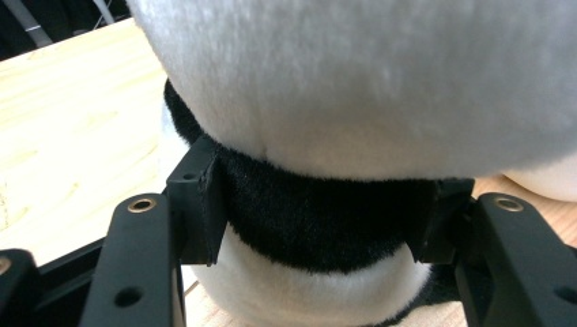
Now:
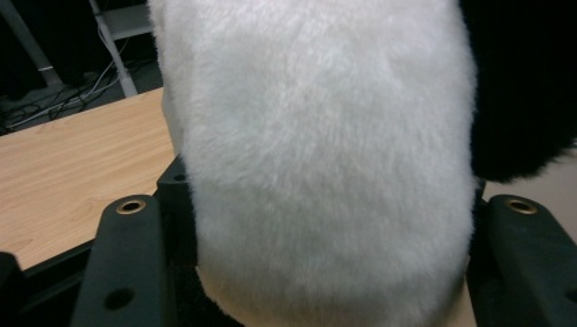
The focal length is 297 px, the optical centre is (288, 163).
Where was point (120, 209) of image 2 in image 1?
on the gripper
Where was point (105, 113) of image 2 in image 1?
[96, 37]
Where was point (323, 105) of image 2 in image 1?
out of view
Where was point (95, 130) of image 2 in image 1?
[88, 53]
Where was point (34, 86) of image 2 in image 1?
[24, 48]
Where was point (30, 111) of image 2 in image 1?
hidden
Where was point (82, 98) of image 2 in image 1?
hidden
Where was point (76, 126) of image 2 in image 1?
[68, 50]
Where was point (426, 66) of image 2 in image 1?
out of view
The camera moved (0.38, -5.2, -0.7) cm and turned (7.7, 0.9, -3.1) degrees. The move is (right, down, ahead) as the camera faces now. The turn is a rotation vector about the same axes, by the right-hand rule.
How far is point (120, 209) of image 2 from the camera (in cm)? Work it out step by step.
Match in image 1: it moves with the camera, so can't triangulate
Depth by eye ≈ 7.5 cm
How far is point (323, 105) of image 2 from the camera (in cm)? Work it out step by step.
Match in image 1: out of view, so can't triangulate
Depth by eye ≈ 5.8 cm
